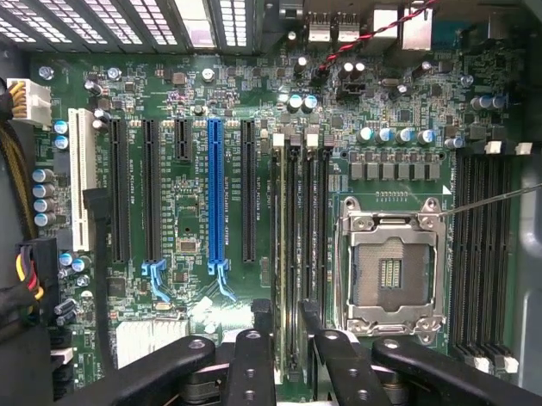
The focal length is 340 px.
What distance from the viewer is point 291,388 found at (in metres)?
0.23

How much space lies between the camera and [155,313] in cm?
22.4

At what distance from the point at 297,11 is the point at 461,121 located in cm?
13.0

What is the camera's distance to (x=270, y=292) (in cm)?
22.7

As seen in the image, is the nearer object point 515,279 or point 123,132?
point 123,132

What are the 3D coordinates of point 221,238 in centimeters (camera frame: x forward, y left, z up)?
(21.6, 3.2, -2.3)

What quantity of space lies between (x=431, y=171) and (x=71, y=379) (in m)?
0.28

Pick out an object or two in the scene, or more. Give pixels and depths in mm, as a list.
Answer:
- CPU socket [391, 272]: 230 mm
- motherboard [185, 100]: 218 mm

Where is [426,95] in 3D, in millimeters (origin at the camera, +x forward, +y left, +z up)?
(227, -104, 72)

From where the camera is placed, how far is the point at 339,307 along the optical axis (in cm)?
22.8

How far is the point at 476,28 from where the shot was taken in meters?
0.21

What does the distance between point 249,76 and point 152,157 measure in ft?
0.27

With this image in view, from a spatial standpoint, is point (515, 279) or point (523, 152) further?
point (515, 279)

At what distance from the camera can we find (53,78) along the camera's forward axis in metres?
0.21

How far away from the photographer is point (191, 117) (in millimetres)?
218

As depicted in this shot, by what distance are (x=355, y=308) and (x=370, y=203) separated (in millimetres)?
71

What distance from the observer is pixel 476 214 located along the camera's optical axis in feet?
0.75
